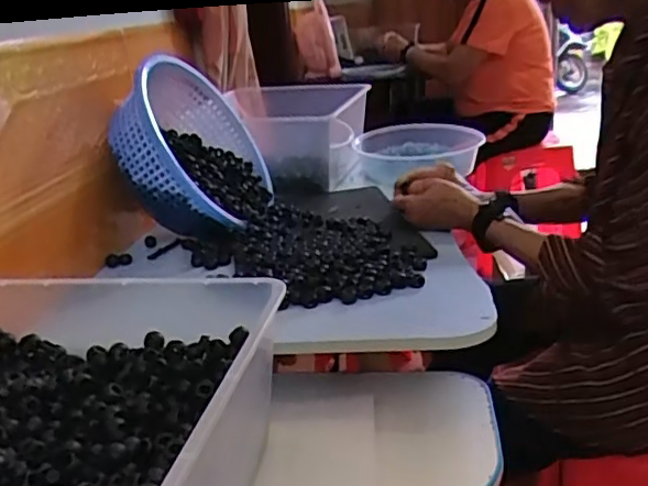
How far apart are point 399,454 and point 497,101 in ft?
6.191

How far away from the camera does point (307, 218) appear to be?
96.9 centimetres

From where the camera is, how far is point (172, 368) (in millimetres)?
550

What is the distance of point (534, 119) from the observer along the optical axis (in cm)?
218.4

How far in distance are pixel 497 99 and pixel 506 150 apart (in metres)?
0.193

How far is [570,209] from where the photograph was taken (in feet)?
3.188

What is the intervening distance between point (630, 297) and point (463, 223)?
23.3cm

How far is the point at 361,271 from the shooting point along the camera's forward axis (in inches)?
28.97

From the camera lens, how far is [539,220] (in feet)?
3.199

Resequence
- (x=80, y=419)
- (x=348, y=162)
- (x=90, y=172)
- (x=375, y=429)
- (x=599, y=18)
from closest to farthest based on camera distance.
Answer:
1. (x=80, y=419)
2. (x=375, y=429)
3. (x=599, y=18)
4. (x=90, y=172)
5. (x=348, y=162)

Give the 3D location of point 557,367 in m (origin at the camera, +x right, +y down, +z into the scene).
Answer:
(0.295, 0.158, 0.802)

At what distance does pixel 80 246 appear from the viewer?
2.881ft

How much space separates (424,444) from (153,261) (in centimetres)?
49.2

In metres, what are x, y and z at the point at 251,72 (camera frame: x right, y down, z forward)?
(-0.158, -0.373, 1.398)

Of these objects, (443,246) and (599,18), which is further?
(443,246)

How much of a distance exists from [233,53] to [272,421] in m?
0.954

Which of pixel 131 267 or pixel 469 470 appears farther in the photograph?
pixel 131 267

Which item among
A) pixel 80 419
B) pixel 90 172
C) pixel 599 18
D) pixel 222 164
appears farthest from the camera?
pixel 222 164

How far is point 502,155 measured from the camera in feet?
6.941

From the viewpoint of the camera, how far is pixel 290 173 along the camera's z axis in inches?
45.77

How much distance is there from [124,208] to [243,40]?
496 mm

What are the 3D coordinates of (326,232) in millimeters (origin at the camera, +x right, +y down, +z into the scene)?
(3, -14, 888)

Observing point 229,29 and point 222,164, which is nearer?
point 222,164
